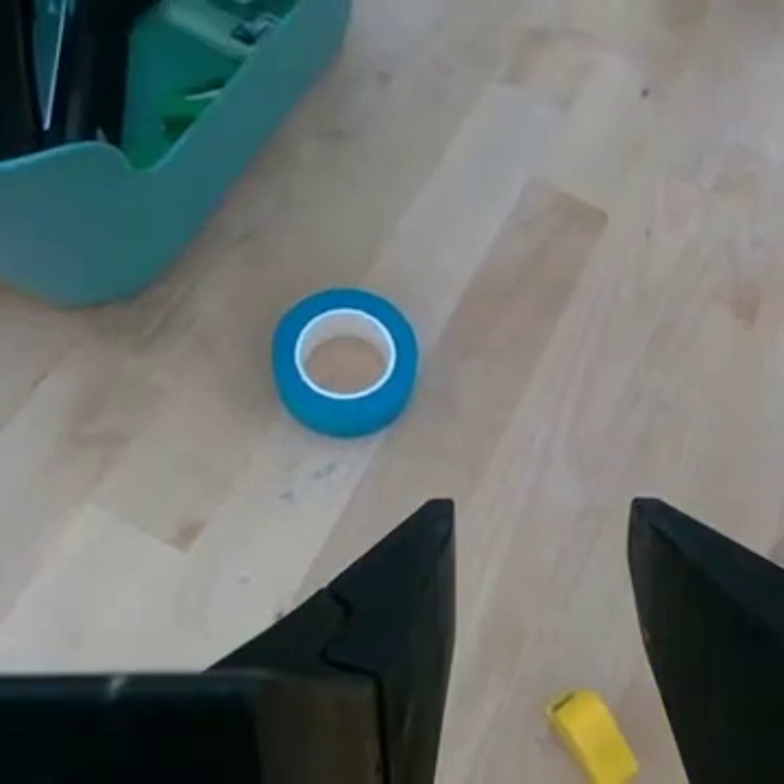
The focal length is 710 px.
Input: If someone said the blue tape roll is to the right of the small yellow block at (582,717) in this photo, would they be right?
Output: no
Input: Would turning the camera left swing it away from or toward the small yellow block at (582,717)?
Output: away from
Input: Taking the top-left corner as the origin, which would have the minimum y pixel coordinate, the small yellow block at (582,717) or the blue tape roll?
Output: the blue tape roll
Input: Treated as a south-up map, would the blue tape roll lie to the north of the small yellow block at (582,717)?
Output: no
